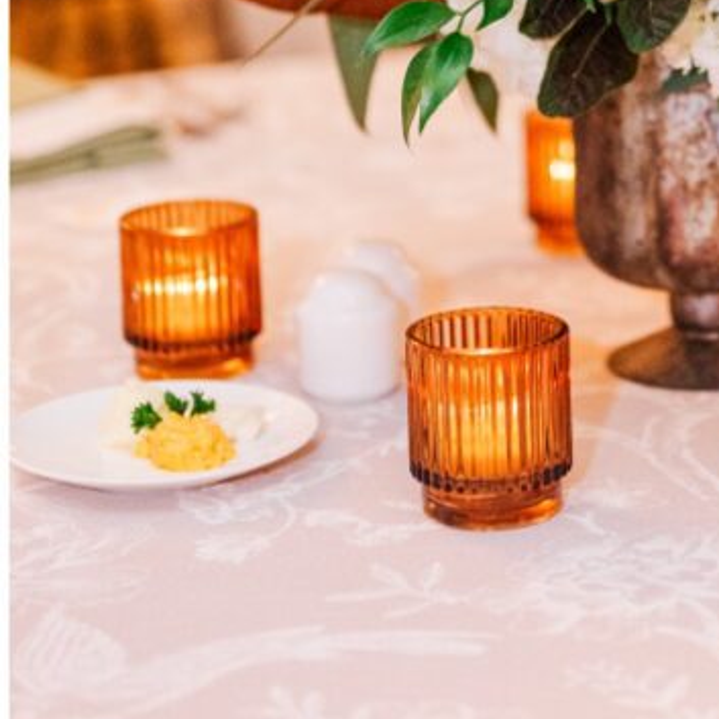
Q: narrower than 0.36 feet, the amber ribbed votive holder seen at (x=489, y=416)? (Y/N)
A: Y
